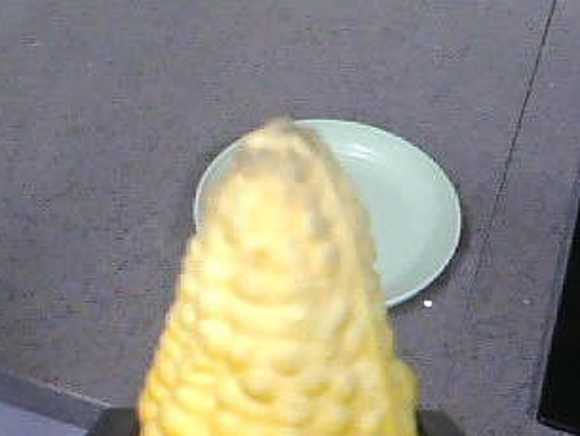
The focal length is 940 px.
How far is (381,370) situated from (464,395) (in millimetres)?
539

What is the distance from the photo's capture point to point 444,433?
0.109m

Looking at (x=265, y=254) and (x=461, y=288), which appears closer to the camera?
(x=265, y=254)

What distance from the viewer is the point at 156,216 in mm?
727

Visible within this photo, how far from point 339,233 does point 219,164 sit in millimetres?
634

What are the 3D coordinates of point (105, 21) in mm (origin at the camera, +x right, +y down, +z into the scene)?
(-176, -186, 898)

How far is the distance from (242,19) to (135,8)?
0.343 feet

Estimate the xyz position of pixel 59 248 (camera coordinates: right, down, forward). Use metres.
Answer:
(-0.173, 0.023, 0.702)

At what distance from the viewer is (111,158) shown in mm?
768

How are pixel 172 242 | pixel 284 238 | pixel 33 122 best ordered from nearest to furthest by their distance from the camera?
pixel 284 238 < pixel 172 242 < pixel 33 122

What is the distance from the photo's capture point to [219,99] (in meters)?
0.825

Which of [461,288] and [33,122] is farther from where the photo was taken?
[33,122]

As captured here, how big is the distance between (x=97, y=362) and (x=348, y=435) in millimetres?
556

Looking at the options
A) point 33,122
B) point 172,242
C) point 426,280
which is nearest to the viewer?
point 426,280

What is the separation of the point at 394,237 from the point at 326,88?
189mm

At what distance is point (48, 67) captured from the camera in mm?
848

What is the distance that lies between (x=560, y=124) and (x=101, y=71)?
406mm

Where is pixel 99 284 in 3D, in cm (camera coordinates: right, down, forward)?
(-13.9, 4.8, 67.9)

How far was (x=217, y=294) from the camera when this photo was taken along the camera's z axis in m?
0.101

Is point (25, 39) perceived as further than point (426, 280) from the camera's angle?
Yes

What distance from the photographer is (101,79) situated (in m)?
0.839

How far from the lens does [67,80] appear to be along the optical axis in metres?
0.836

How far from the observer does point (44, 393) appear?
0.629 metres
